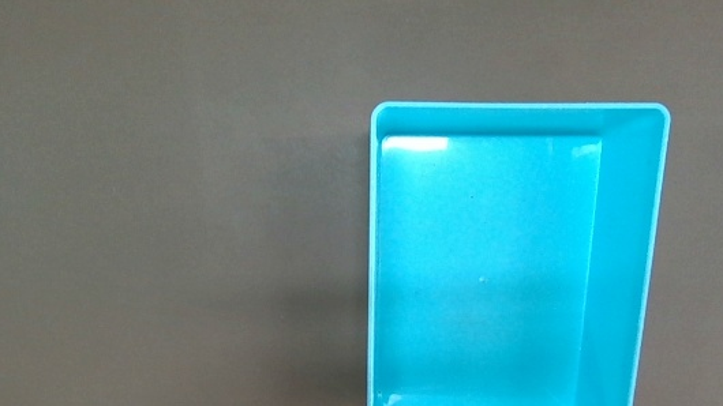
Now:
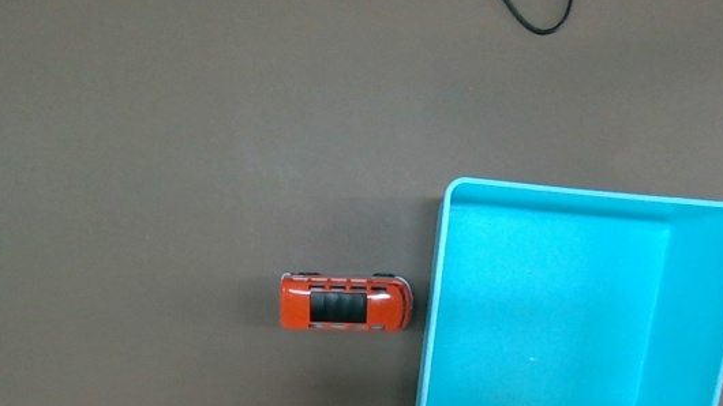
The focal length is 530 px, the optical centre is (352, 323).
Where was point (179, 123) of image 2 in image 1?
[133, 76]
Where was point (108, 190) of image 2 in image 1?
[73, 146]
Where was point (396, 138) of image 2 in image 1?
[338, 75]
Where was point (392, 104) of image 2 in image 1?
[331, 42]
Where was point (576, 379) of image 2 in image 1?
[527, 296]
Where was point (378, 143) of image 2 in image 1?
[322, 82]
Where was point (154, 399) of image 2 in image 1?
[134, 343]
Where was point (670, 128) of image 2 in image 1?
[599, 46]
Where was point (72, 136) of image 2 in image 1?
[35, 97]
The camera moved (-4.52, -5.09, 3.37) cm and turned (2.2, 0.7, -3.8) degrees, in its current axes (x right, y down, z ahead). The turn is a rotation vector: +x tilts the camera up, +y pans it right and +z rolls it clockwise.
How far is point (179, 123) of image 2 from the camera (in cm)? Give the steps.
Same point in image 1: (133, 76)
Lens distortion: small
Corrected for the turn = (133, 76) rotated by (-2.2, -0.7, 3.8) degrees = (145, 85)
Disparity in y = 85 - 123 = -38 px
Pixels from centre = 85 - 323 = -238 px
Depth = (focal length · move down - pixels from centre · move ahead) / disparity = (530 · (-5.09) - (-238) · 3.37) / (-38) = (-2697.7 - (-802.06)) / (-38) = -1895.64 / (-38) = 49.9 cm
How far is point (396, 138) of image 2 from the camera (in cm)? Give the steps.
Same point in image 1: (338, 75)
Lens distortion: small
Corrected for the turn = (338, 75) rotated by (-2.2, -0.7, 3.8) degrees = (347, 99)
Disparity in x = 347 - 396 = -49 px
Pixels from centre = 347 - 352 = -5 px
Depth = (focal length · move right - pixels from centre · move ahead) / disparity = (530 · (-4.52) - (-5) · 3.37) / (-49) = (-2395.6 - (-16.85)) / (-49) = -2378.75 / (-49) = 48.5 cm
